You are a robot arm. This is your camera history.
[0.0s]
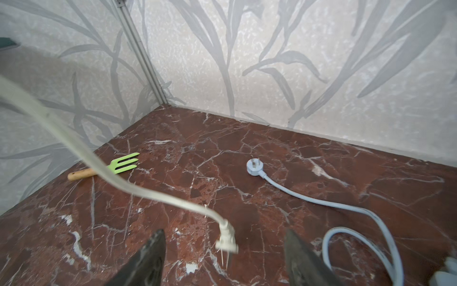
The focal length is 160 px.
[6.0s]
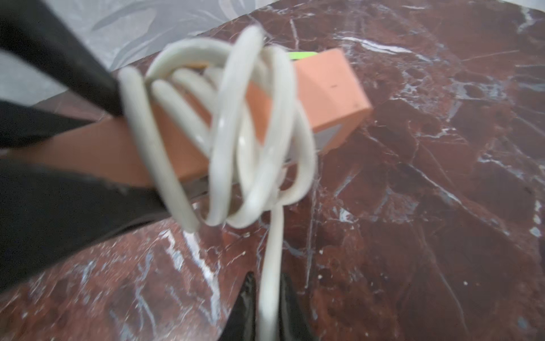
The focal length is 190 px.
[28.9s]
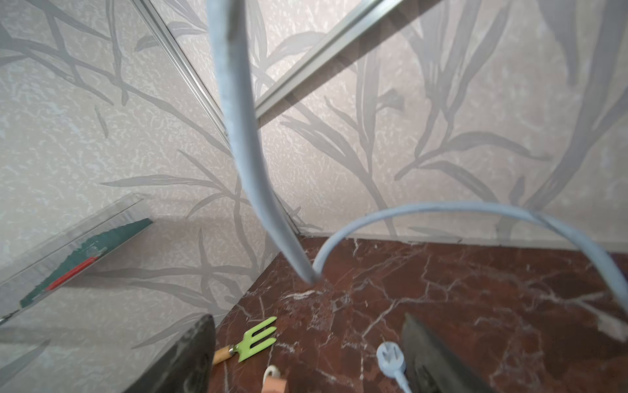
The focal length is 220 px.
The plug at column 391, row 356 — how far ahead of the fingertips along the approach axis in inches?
Approximately 4.8 inches

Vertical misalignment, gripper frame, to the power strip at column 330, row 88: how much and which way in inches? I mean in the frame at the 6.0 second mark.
Up by 3.2 inches

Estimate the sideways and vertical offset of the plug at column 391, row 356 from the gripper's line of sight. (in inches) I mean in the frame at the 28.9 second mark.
Right by 4.6 inches; down by 9.3 inches

